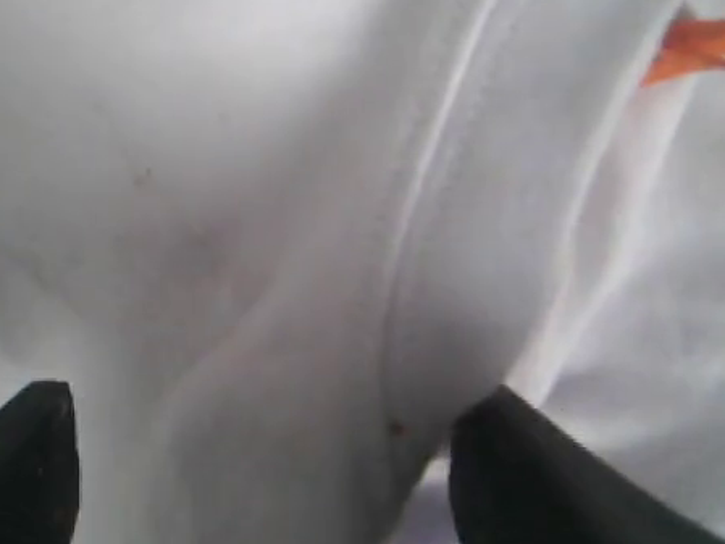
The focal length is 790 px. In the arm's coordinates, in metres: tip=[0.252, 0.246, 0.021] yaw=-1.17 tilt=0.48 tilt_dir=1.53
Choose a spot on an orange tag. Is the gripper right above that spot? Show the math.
Orange tag: pixel (716, 46)
Spot straight below the gripper: (331, 376)
Error right in the image ≈ 0.056 m
Error up in the image ≈ 0.060 m
Image right, in the arm's axes = (cos(yaw), sin(yaw)) = (cos(-1.17), sin(-1.17)) = (0.390, -0.921)
Image up, in the arm's axes = (-sin(yaw), cos(yaw)) = (0.921, 0.390)
Move = error right × image right + error up × image up = 0.056 × (0.390, -0.921) + 0.060 × (0.921, 0.390) = (0.077, -0.028) m
Goal = tip + move = (0.252, 0.246) + (0.077, -0.028) = (0.329, 0.218) m
Distance to move = √(0.077² + (-0.028)²) = 0.082 m
Lined up (within 0.02 m)? 0.082 ≥ 0.02, so no
